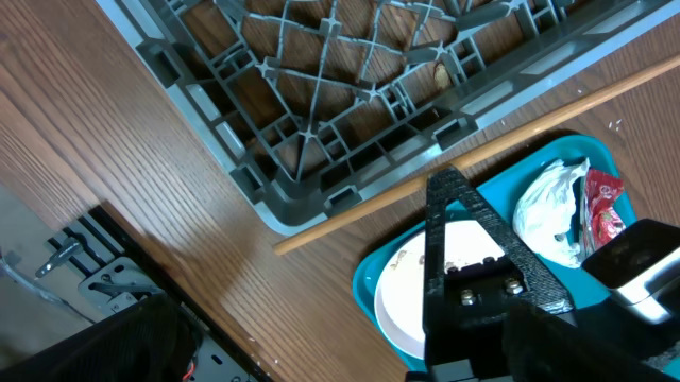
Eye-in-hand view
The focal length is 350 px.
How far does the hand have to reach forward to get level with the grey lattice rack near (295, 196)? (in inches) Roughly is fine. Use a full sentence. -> To be level with the grey lattice rack near (295, 196), the gripper must still advance 8 inches.
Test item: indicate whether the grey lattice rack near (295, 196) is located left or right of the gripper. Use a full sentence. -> Aligning the TCP with the grey lattice rack near (295, 196) requires a shift to the left.
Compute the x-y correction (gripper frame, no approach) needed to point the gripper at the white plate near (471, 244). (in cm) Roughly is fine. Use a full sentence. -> The gripper should go 14 centimeters to the right and 15 centimeters down.
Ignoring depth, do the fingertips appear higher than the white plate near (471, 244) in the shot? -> No.
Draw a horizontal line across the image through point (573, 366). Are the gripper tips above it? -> Yes.
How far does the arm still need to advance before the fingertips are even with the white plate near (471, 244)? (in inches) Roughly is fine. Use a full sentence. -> Moving straight along its axis, the tool tip reaches the level of the white plate near (471, 244) after 10 inches.
